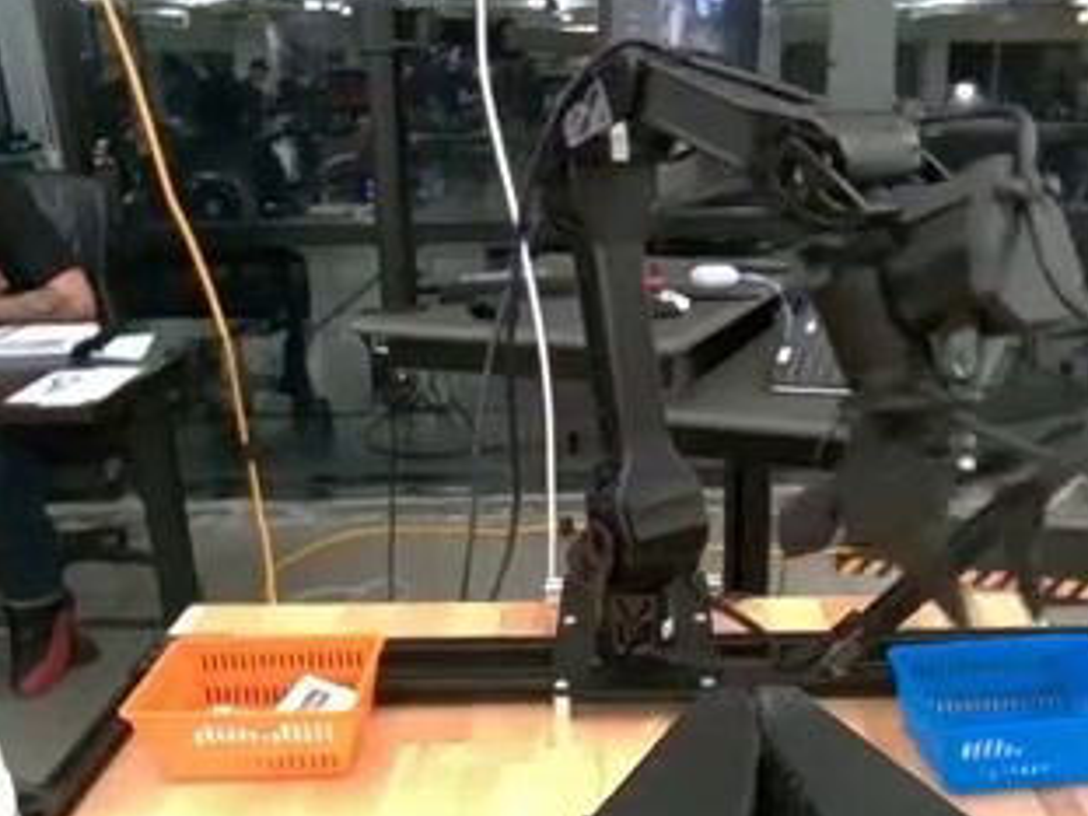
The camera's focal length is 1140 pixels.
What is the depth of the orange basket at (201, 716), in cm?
73.1
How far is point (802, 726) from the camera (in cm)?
9.3
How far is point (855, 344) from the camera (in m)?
0.57
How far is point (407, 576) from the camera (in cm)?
288.1
